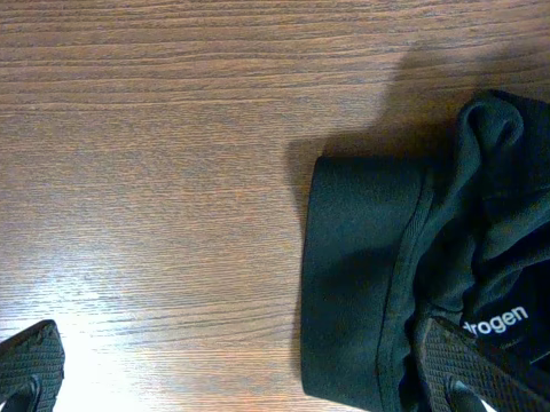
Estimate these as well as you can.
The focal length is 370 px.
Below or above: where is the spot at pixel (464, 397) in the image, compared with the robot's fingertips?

below

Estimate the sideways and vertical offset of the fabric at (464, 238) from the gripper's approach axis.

right: 125 mm, down: 36 mm

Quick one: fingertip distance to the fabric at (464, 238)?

171 mm

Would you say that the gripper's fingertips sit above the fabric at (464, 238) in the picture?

no

